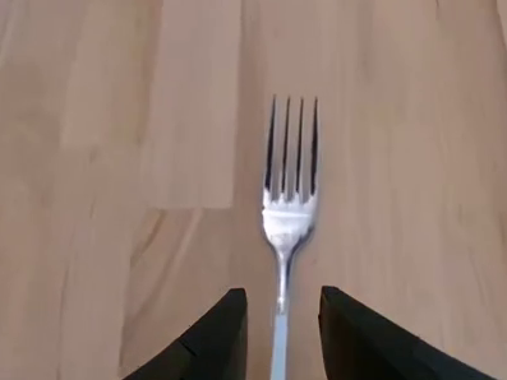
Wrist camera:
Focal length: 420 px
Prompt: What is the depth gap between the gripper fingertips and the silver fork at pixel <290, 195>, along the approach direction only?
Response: 8.9 cm

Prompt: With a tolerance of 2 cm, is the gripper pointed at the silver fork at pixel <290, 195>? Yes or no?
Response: Yes

